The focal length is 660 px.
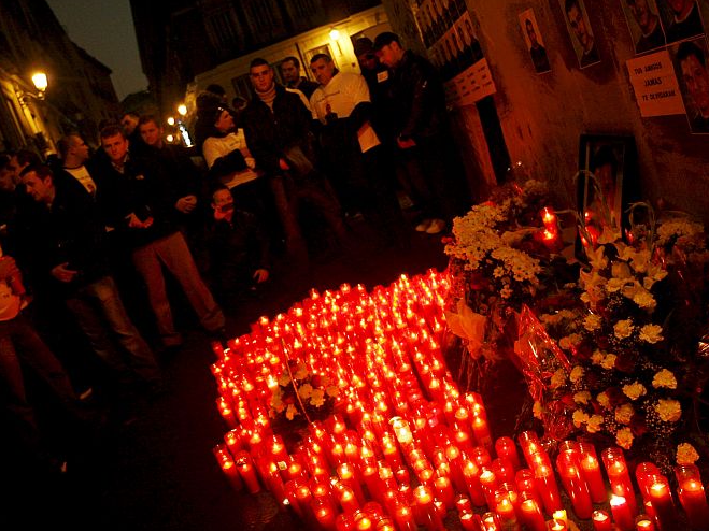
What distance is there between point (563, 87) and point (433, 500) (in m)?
2.61

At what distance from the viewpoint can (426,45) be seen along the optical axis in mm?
7395

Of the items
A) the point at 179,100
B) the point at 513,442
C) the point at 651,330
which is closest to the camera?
the point at 651,330

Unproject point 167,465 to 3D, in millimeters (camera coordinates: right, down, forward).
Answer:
(-1321, 1416, 4641)

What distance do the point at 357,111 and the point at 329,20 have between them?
812 inches

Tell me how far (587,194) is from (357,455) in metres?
2.11

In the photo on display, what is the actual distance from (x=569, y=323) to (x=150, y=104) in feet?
270

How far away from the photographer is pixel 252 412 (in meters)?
4.69

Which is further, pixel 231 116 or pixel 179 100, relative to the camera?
pixel 179 100

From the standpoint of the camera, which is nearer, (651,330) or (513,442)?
(651,330)

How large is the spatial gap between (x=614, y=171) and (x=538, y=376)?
1.27 m

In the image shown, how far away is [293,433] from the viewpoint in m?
4.30

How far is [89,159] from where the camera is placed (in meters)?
6.28

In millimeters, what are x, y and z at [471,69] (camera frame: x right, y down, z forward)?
(1031, -1730, 5886)

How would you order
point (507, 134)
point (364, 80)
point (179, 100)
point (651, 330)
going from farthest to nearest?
point (179, 100)
point (364, 80)
point (507, 134)
point (651, 330)

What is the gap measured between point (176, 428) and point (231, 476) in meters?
1.30

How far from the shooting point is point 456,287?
170 inches

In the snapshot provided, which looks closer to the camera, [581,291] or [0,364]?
[581,291]

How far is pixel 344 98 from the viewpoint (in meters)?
7.23

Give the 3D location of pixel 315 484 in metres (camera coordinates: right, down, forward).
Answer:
(-0.20, 1.10, 3.35)

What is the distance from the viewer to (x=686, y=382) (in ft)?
9.41

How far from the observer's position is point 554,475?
3.01 meters

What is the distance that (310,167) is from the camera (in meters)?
7.38
